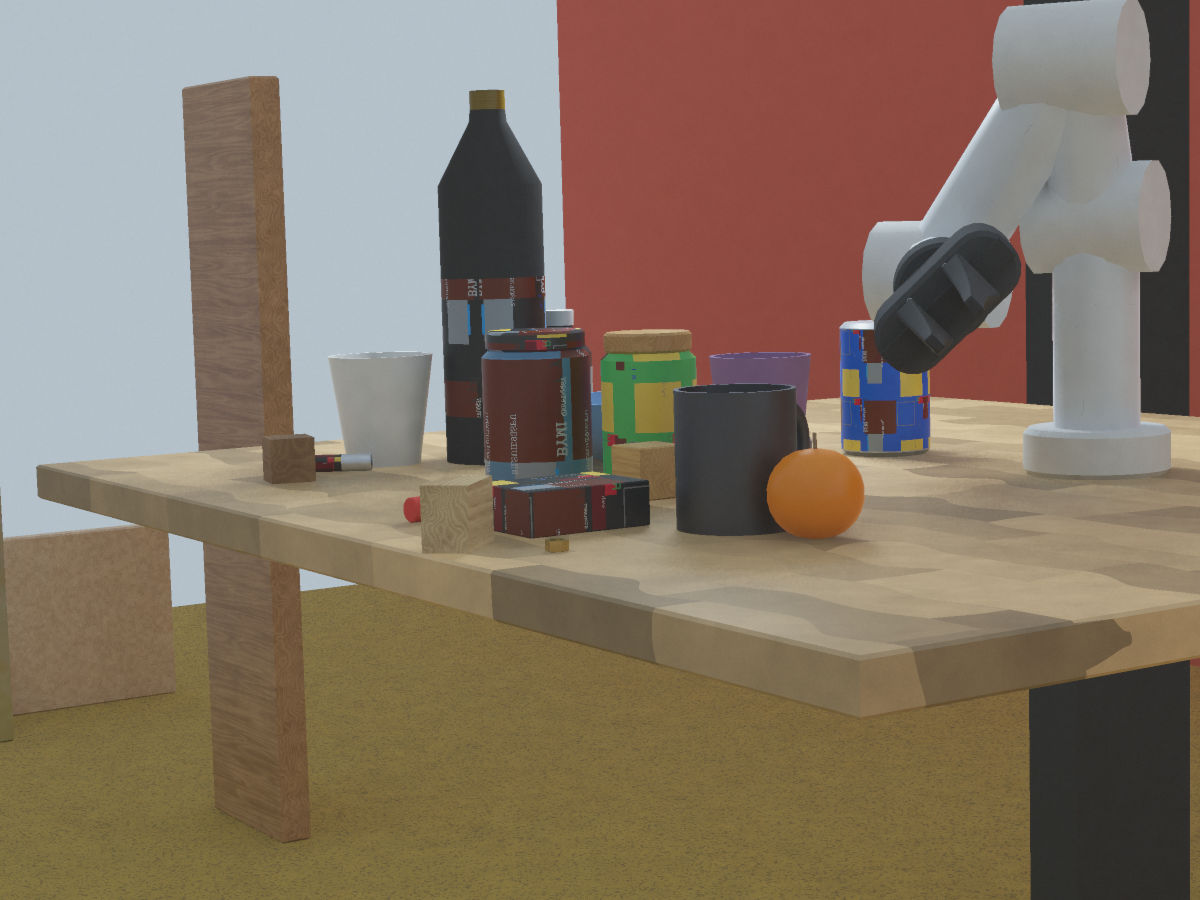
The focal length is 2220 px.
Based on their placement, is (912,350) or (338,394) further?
(338,394)

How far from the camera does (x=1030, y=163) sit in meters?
1.611

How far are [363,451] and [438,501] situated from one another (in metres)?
0.514

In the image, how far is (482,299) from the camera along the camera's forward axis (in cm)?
183.3

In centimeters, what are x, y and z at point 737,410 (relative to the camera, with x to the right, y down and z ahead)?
(8.6, -2.5, 138.6)

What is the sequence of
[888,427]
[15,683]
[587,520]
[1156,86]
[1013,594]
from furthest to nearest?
1. [15,683]
2. [1156,86]
3. [888,427]
4. [587,520]
5. [1013,594]

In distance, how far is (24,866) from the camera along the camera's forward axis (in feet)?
12.237

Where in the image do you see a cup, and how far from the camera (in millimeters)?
(382, 404), 1841 millimeters

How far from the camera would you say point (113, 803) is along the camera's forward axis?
4.128 m

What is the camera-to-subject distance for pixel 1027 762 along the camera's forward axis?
4.245 m

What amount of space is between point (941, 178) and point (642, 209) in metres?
1.290

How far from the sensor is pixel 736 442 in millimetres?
1388

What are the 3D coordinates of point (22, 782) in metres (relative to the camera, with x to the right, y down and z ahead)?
(-1.122, 0.646, 4.307)

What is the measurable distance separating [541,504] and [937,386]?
440.5 cm

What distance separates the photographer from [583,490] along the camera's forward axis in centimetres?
142.4

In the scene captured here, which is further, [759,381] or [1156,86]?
[1156,86]

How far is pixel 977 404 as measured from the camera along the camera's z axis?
2.302 meters

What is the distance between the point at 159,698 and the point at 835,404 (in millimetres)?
3042
